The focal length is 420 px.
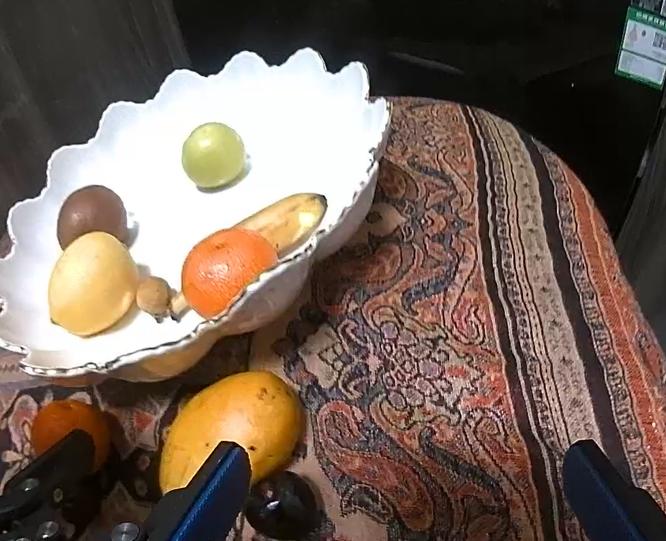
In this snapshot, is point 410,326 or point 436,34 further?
point 436,34

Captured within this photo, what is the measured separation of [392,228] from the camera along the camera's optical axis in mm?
250

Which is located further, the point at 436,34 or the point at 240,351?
the point at 436,34

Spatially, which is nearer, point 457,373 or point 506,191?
point 457,373

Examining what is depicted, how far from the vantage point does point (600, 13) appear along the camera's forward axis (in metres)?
0.242

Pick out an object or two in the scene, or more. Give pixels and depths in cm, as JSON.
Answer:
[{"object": "dark fruit", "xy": [281, 503], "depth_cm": 14.2}, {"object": "mango", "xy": [233, 426], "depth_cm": 15.5}, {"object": "patterned cloth", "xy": [467, 334], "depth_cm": 19.4}]

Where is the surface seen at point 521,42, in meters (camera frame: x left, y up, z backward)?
(-0.154, 0.210, -0.309)

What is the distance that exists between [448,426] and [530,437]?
0.036 meters

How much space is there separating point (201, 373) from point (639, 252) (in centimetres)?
45.0

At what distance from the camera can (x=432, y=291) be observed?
8.44 inches

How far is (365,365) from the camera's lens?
7.67 inches

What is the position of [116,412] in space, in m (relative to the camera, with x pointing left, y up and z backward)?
(0.127, -0.075, -0.209)

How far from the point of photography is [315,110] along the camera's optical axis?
28.9 centimetres

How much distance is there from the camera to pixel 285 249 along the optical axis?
23.5cm

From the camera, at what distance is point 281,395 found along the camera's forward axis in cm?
16.7

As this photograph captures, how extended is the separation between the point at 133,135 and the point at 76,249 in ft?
0.499

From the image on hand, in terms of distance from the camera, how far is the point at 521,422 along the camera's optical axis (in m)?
0.159

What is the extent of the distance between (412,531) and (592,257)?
176 millimetres
